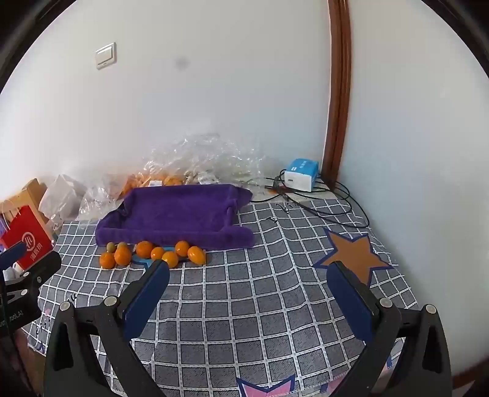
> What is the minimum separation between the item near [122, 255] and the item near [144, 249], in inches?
0.5
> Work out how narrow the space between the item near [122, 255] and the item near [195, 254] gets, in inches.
5.1
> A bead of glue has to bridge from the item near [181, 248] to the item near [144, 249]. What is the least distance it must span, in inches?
2.1
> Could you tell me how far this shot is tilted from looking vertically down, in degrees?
57
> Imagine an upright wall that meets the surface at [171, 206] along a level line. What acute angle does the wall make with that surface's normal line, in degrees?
0
